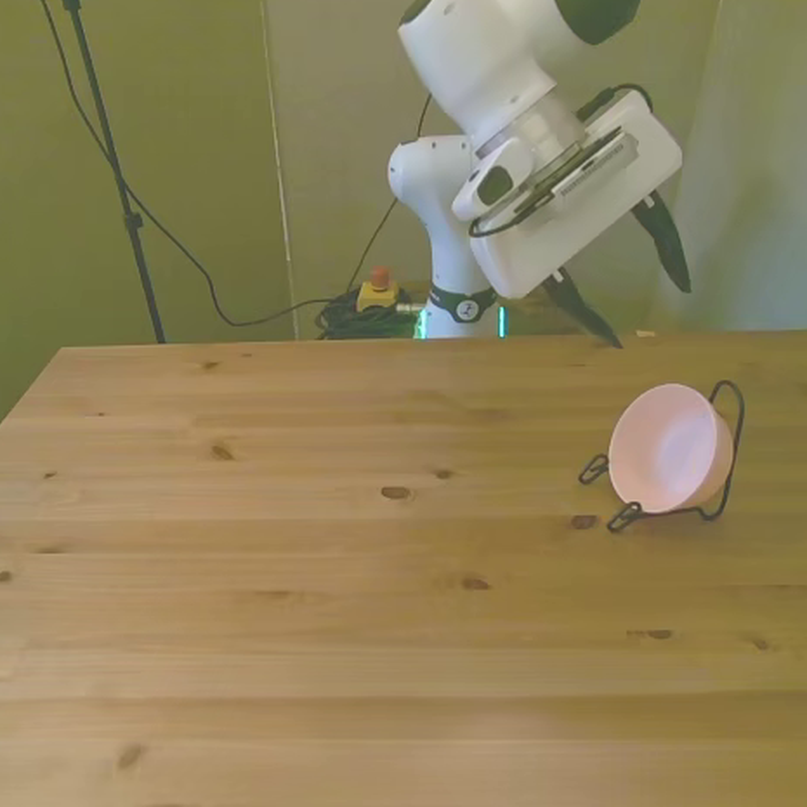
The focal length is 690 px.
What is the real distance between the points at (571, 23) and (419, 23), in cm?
13.4
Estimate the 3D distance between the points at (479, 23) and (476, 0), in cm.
1.8
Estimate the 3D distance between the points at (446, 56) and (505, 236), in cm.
15.5
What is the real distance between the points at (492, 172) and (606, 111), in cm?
12.5
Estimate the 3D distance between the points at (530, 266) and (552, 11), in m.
0.212
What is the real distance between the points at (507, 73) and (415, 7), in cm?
9.3
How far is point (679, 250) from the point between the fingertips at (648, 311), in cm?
6.0
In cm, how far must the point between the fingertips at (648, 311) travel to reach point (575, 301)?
7.7
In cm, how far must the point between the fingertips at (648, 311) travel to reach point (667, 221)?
8.2
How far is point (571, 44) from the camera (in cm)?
59.7
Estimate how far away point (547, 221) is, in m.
0.602
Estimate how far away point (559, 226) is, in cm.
60.3
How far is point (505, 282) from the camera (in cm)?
60.7
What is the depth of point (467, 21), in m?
0.543
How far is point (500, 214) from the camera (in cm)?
58.9
